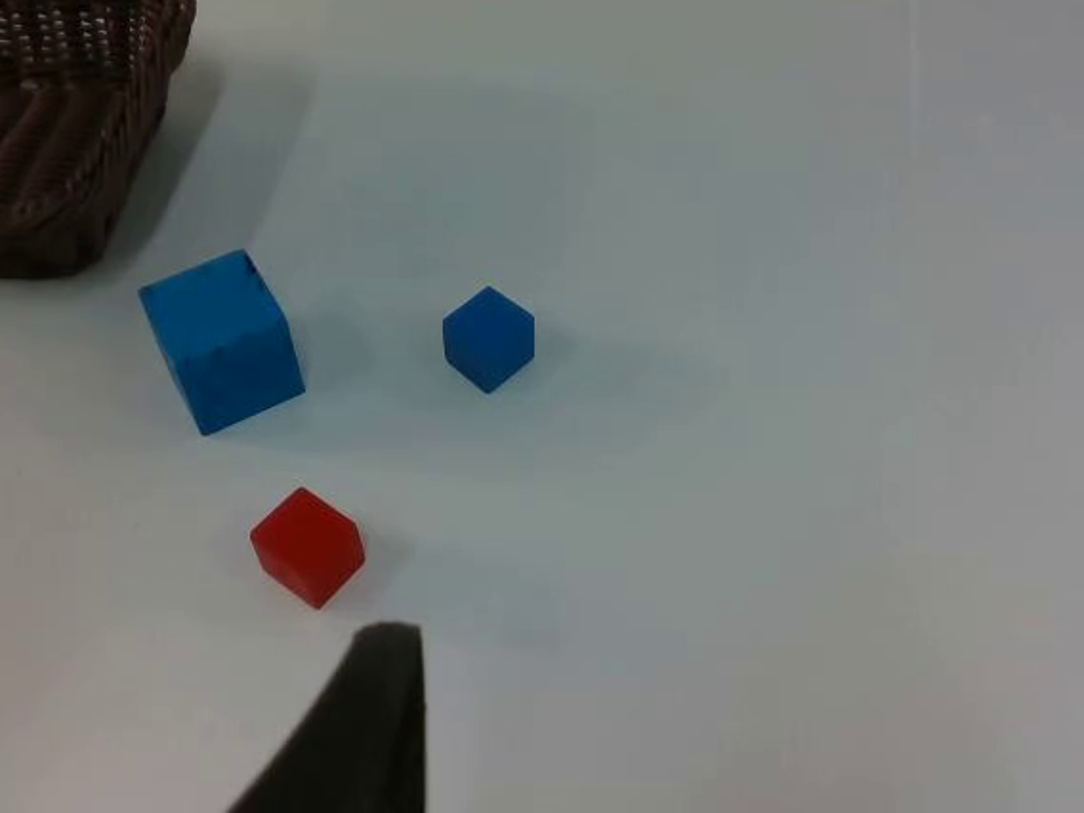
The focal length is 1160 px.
Tell me the width of the small red cube at pixel (310, 546) in the real world. Use inches.
Answer:
1.5
Tell me the width of the small blue cube at pixel (487, 331) in the real world. Use inches.
Answer:
1.5
Tell me the width of the big blue block at pixel (220, 327) in the real world. Use inches.
Answer:
1.9
Which is closer to where the photo was taken from, the basket or the small blue cube at pixel (487, 331)?
Answer:
small blue cube
Looking at this photo, what's the depth of the small red cube at pixel (310, 546)? Use inches.
Answer:
17.0
